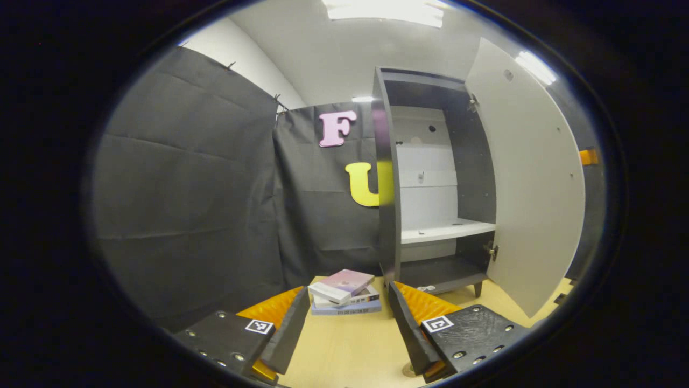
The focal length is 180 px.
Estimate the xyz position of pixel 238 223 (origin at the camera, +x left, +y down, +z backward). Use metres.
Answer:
(0.524, 0.152, -0.724)

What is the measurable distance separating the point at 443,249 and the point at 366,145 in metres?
0.852

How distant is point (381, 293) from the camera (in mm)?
557

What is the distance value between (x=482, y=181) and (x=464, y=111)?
0.325m

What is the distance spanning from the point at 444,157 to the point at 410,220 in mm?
362

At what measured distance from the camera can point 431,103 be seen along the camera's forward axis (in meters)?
0.601

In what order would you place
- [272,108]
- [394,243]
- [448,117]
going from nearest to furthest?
[394,243] → [448,117] → [272,108]

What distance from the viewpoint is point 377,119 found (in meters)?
0.582

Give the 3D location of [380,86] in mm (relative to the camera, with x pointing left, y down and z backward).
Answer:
(-112, -384, -419)

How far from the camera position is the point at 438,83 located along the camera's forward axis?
1.406 ft

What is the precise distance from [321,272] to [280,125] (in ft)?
3.922

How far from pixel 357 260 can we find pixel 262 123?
3.876 ft

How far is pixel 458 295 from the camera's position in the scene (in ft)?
1.492

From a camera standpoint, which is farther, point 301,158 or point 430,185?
point 301,158

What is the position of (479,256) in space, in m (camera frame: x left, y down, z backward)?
(-0.489, 0.246, -0.443)

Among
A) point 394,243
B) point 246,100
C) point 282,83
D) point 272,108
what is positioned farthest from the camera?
point 282,83

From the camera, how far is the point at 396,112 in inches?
27.26

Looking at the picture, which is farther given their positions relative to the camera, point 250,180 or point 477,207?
point 250,180

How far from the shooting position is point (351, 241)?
0.958 meters

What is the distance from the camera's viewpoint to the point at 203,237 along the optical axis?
1.721 feet

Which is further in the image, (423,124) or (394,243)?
(423,124)

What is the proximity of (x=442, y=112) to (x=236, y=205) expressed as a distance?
116.2cm

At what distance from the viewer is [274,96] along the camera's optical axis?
125.1cm
